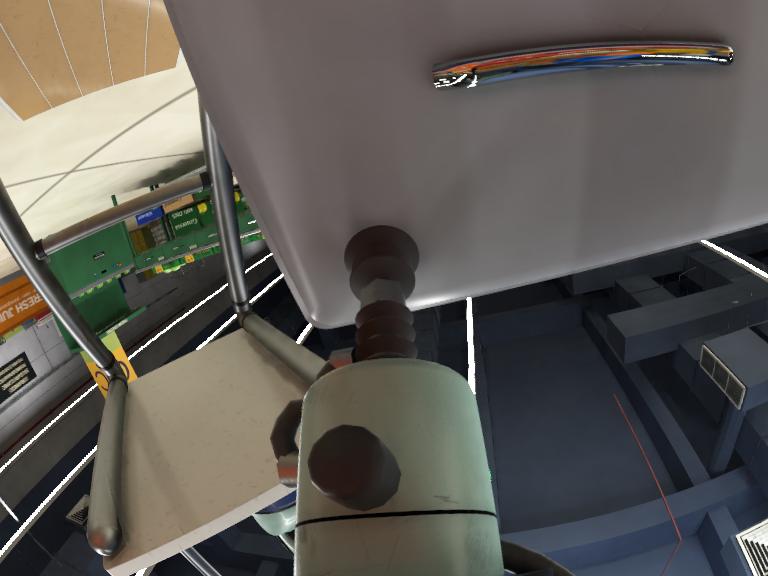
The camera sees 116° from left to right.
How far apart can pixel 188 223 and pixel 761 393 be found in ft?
30.81

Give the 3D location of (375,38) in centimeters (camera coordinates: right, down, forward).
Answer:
(-0.2, -6.5, 8.5)

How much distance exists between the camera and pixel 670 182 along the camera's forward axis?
0.11 metres

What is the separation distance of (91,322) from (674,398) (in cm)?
1225.1

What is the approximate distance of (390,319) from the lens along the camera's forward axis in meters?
0.09

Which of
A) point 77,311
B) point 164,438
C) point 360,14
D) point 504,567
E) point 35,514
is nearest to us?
point 504,567

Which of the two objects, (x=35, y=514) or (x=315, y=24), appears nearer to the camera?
(x=315, y=24)

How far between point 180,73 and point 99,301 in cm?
505.5

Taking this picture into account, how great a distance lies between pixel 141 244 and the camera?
1124.0cm

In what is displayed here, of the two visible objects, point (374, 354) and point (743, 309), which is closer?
point (374, 354)

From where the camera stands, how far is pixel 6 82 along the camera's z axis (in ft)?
1.42

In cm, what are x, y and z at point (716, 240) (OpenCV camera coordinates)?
(1097.7, -156.8, 913.0)

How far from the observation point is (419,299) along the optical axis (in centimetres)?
13.8

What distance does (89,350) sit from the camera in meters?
0.70

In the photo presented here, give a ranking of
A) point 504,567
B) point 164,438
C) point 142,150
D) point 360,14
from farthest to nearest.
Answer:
point 142,150
point 164,438
point 360,14
point 504,567

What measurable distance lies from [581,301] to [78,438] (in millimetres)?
16324

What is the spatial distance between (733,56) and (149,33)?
0.97 meters

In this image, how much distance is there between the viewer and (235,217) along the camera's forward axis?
76.3 centimetres

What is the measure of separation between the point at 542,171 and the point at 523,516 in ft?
26.56

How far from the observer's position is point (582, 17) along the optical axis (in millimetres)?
77

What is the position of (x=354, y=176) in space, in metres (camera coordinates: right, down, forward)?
(-0.009, -0.033, 0.109)

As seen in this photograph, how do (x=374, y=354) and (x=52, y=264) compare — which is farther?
(x=52, y=264)

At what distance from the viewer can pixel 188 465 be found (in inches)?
19.68
